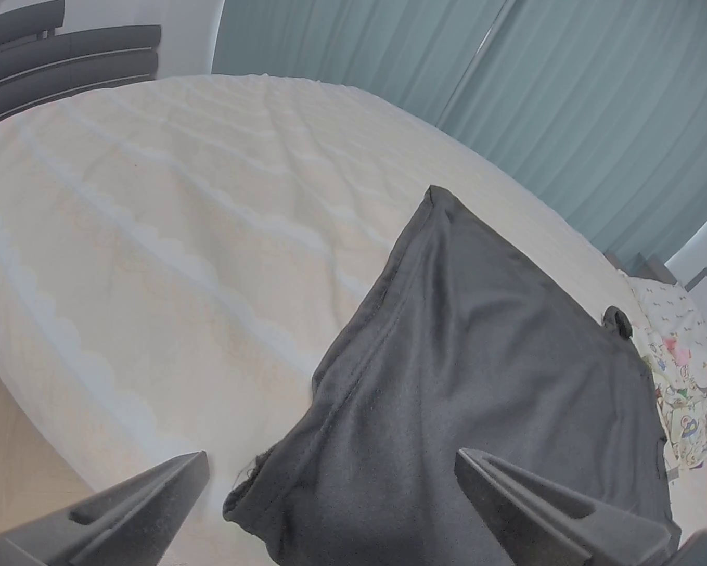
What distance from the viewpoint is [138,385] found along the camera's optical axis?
0.091m

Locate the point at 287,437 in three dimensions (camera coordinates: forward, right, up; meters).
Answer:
(0.100, -0.027, -0.065)

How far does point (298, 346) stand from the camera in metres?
0.137

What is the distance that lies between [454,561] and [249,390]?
12.9 centimetres

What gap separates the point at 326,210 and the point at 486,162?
1108mm

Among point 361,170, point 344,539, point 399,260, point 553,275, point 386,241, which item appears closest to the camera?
point 344,539

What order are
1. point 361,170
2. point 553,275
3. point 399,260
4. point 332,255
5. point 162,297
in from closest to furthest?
1. point 162,297
2. point 332,255
3. point 399,260
4. point 361,170
5. point 553,275

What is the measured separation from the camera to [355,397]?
4.84 inches

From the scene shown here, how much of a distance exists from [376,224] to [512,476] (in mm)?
232

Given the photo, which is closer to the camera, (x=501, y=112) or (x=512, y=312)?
(x=512, y=312)

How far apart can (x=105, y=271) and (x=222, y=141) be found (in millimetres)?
225

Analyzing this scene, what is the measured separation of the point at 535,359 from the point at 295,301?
218 millimetres

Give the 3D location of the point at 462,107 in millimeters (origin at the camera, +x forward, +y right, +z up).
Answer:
(1328, 600, 968)

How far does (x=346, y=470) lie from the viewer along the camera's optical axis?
9.9cm

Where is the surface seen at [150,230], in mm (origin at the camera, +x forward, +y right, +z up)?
(149, -131, 39)

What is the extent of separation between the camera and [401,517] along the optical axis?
0.091 meters

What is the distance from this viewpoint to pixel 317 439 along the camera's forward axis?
0.339 ft

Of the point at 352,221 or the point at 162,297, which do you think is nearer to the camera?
the point at 162,297

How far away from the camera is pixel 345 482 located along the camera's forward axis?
9.6cm

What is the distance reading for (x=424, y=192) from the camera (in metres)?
0.390

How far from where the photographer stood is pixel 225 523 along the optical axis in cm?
7.2

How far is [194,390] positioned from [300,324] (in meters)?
0.066

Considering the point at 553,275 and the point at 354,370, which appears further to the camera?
the point at 553,275
